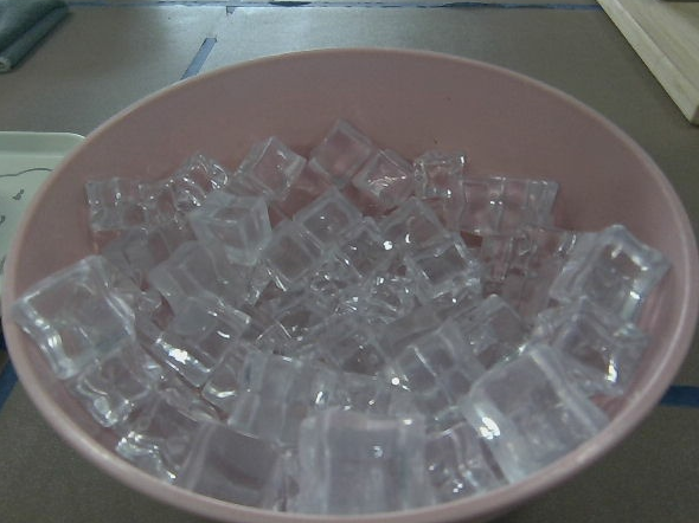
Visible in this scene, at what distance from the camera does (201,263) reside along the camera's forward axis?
0.649 ft

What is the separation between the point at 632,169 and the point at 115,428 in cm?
17.4

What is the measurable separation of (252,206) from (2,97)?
32.2cm

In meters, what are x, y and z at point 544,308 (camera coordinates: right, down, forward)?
(0.066, 0.016, 0.187)

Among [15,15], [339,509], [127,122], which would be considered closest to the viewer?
[339,509]

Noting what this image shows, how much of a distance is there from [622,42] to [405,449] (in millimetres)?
439

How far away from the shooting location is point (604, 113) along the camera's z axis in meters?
0.376

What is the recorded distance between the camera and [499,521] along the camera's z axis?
0.194 m

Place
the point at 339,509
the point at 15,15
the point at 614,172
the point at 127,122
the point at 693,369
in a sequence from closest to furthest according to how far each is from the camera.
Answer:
1. the point at 339,509
2. the point at 614,172
3. the point at 127,122
4. the point at 693,369
5. the point at 15,15

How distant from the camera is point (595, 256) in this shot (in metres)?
0.162

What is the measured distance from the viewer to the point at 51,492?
204 millimetres

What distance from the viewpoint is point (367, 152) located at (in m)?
0.250

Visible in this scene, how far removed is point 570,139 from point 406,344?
99mm

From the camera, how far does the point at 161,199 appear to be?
213 mm

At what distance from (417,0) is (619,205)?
0.398 metres

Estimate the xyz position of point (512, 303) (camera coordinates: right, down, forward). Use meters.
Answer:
(0.059, 0.015, 0.202)

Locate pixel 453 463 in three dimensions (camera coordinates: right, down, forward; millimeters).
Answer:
(24, 48, 131)

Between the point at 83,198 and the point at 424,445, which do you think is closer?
the point at 424,445

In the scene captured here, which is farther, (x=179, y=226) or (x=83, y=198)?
(x=179, y=226)

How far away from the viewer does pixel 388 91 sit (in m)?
0.244

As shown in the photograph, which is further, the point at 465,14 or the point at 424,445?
the point at 465,14

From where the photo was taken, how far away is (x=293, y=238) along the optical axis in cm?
22.2

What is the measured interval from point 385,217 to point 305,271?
0.145 ft
